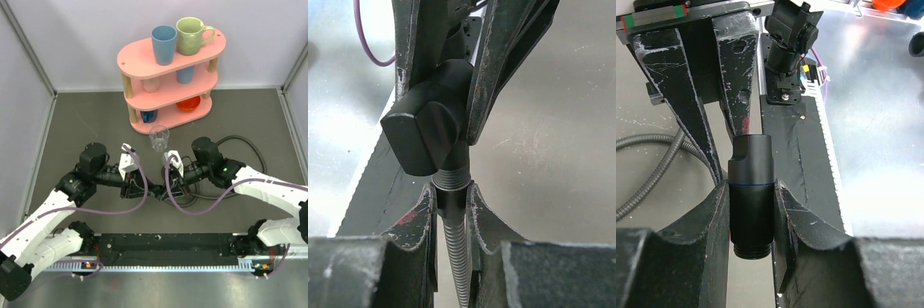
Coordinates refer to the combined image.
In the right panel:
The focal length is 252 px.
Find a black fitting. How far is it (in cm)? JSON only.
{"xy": [749, 163], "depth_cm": 12.4}
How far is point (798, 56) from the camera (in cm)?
47.3
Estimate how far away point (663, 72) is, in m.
0.123
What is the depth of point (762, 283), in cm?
32.9
